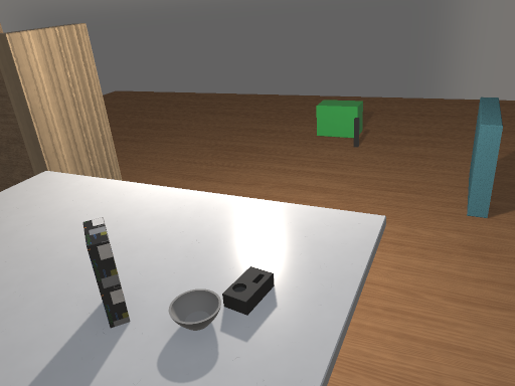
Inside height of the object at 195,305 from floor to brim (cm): 3.0
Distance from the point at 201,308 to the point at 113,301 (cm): 14.9
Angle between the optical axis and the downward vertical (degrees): 65
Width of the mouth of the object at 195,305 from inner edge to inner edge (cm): 8.0
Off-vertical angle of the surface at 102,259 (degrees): 0
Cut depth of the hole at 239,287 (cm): 0.9
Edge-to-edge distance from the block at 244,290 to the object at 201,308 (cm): 1.2
